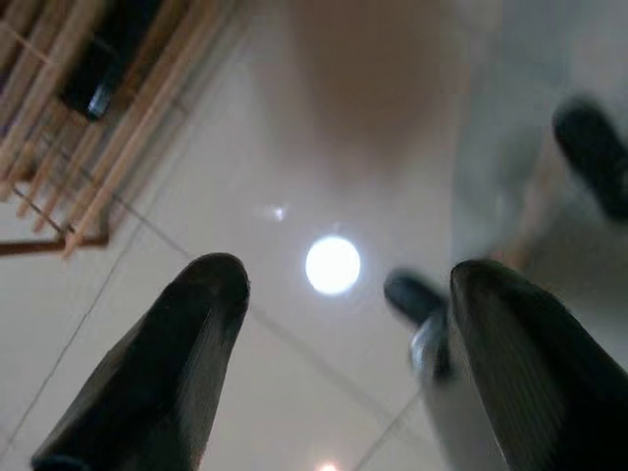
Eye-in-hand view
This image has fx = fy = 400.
closest to lens, the spot at pixel [498, 278] or the spot at pixel [334, 438]: The spot at pixel [498, 278].
the spot at pixel [223, 16] observed depth: 60.1 cm.
camera range to the spot at pixel [26, 215]: 65.7 cm.
dist the spot at pixel [159, 47] to the spot at pixel [498, 278]: 64.5 cm.
lens-to-spot at pixel [159, 47] distance: 59.3 cm.
